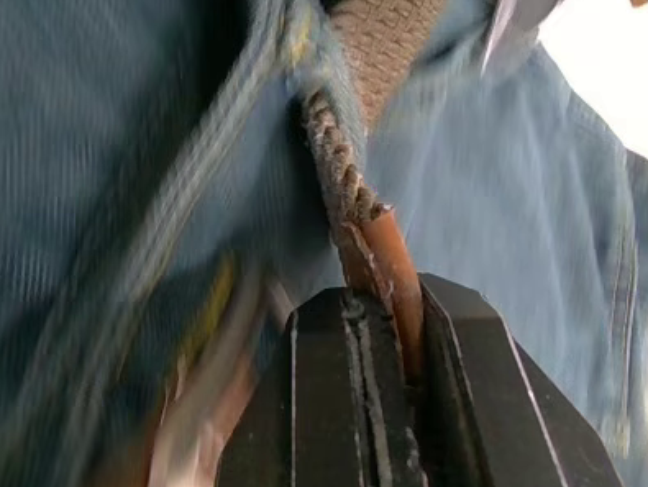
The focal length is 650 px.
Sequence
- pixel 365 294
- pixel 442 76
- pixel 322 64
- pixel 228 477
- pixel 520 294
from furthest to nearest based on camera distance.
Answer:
pixel 520 294 → pixel 442 76 → pixel 322 64 → pixel 365 294 → pixel 228 477

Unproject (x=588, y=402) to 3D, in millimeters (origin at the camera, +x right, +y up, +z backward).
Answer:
(107, -65, -255)

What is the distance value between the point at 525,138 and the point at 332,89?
140mm

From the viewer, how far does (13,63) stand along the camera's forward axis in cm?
8.6

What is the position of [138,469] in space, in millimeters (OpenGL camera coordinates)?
(-25, -30, -85)

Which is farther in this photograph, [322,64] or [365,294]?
[322,64]

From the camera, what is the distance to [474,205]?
19.6 cm

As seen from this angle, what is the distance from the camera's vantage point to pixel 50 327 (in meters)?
0.086

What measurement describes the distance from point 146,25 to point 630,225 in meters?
0.268

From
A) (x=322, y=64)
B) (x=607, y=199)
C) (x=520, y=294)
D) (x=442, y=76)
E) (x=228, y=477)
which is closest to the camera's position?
(x=228, y=477)

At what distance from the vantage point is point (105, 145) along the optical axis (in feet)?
0.306

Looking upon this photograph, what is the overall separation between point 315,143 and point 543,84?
17.2cm

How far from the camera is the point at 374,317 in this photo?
0.252 ft

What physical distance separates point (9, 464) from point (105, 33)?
0.061 m

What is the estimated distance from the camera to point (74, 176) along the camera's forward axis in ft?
0.295

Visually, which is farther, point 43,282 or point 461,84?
point 461,84

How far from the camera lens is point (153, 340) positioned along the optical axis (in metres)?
0.091

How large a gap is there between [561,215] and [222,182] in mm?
186

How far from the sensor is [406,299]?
78 millimetres

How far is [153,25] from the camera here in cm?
9.9

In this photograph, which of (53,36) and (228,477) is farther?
(53,36)

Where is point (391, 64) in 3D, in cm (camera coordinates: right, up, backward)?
(1.3, 3.5, -12.7)
